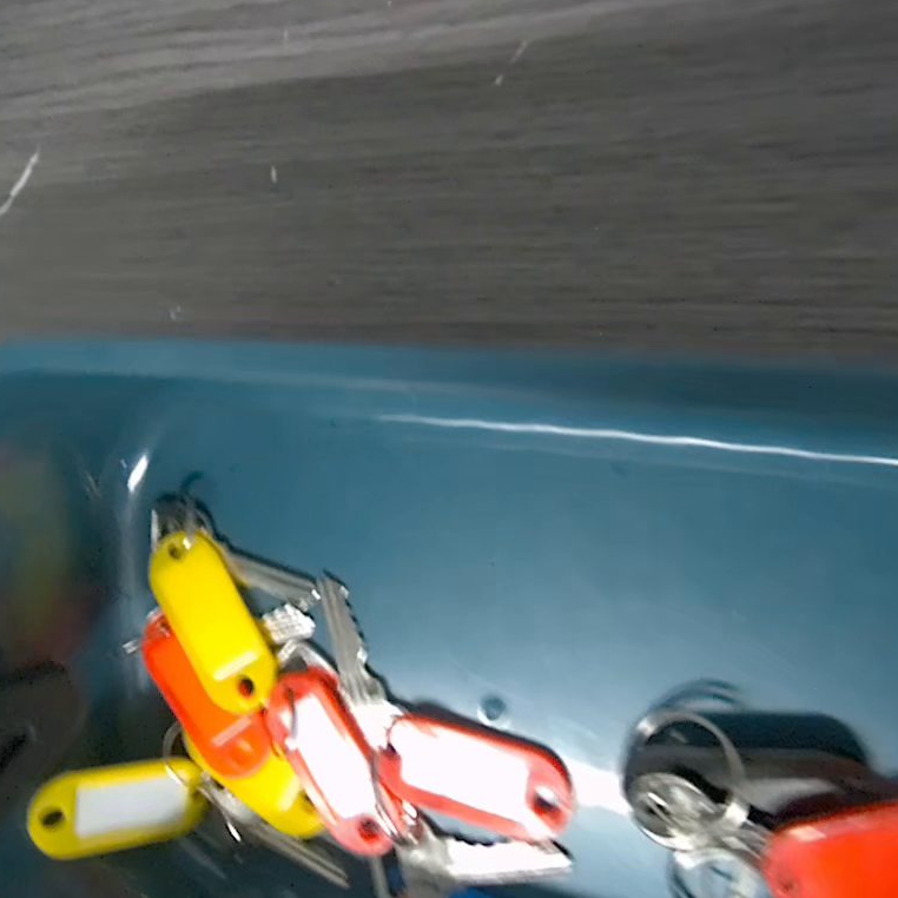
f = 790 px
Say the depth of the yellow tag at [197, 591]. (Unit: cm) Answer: Somewhere near 20.5cm.
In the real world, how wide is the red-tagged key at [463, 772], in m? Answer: I'd put it at 0.023m.
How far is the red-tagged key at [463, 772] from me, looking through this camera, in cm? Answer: 19.0cm from the camera.
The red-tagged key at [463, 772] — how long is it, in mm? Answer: It comes to about 46mm.
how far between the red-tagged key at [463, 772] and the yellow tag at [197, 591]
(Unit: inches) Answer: About 3.1in.
